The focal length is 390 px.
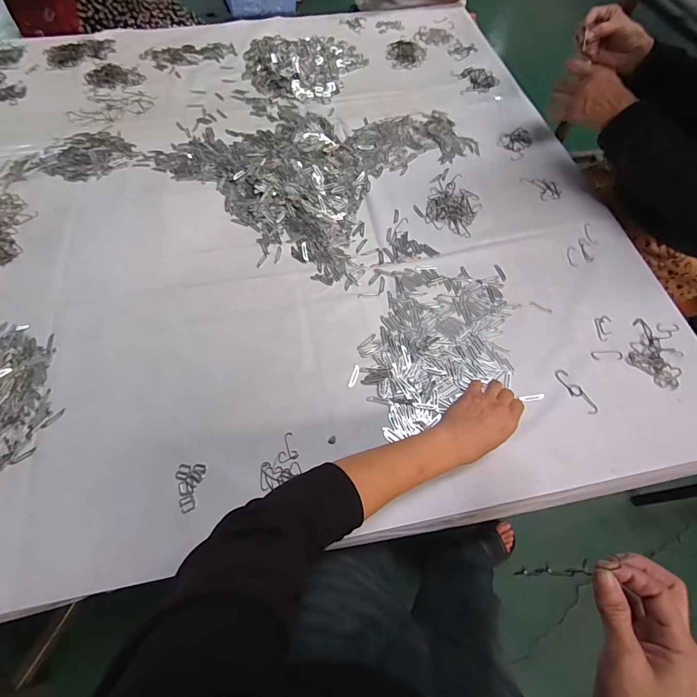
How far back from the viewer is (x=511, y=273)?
0.608 meters

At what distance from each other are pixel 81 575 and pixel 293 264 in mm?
485

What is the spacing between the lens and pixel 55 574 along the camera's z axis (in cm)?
43.5

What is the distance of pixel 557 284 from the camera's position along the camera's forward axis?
60.1 centimetres

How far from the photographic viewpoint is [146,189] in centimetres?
69.3

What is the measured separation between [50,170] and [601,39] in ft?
3.170

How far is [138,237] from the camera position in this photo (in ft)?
2.094

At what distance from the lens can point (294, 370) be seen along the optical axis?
1.767ft

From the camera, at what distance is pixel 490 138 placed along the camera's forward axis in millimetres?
748

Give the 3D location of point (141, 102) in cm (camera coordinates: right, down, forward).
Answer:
(-43.2, -51.5, 80.7)

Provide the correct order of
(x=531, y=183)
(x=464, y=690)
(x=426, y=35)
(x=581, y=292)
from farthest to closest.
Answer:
(x=426, y=35) → (x=531, y=183) → (x=581, y=292) → (x=464, y=690)

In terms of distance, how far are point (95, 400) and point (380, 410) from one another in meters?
0.384

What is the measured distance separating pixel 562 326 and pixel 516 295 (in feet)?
0.259

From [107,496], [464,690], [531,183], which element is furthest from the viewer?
[531,183]

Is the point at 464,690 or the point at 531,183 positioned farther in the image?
the point at 531,183

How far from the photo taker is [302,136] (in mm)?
741

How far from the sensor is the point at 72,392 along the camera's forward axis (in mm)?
528

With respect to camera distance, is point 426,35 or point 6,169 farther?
point 426,35

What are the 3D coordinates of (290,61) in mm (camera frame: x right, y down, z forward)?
(-123, -605, 813)

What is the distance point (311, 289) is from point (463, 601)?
0.599 meters

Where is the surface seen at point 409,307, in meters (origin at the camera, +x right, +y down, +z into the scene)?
(0.092, -0.062, 0.584)

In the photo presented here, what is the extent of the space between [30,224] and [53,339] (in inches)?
9.76

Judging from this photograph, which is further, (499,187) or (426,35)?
(426,35)
